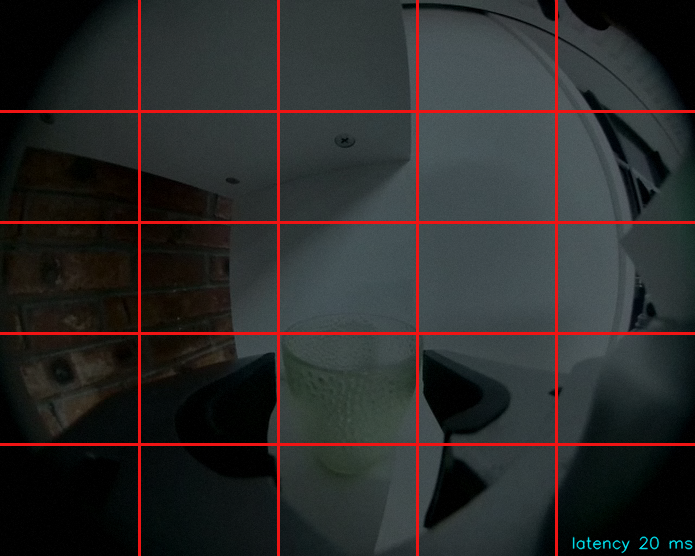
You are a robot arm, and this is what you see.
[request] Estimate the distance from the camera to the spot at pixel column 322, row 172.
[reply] 13.7 centimeters
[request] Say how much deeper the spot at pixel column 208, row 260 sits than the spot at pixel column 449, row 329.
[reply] 11.0 centimeters
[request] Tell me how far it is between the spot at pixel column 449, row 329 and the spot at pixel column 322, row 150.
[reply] 17.7 centimeters
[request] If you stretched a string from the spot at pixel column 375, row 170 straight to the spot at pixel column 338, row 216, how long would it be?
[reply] 5.1 centimeters
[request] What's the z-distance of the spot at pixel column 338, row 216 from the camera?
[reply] 13.5 centimeters
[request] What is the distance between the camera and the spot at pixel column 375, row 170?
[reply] 12.3 centimeters
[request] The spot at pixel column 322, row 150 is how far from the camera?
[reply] 10.9 centimeters
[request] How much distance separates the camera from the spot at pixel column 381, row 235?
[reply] 12.6 centimeters
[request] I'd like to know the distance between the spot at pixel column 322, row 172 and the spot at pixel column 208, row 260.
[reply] 24.4 centimeters
